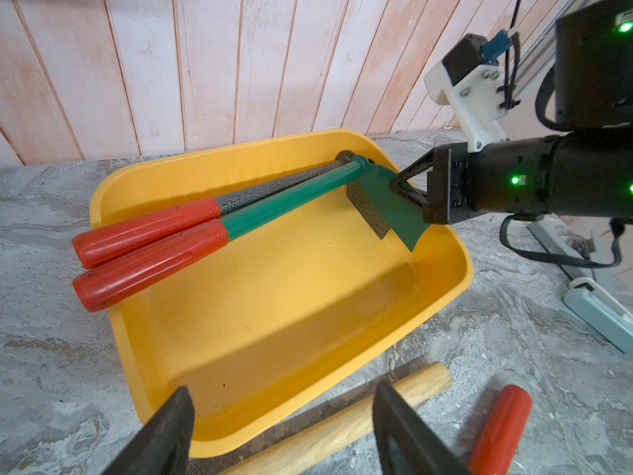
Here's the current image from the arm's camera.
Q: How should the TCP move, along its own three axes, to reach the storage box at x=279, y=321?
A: Left 0.2 inches, down 4.3 inches and forward 6.1 inches.
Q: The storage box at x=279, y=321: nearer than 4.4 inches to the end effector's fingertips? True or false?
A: False.
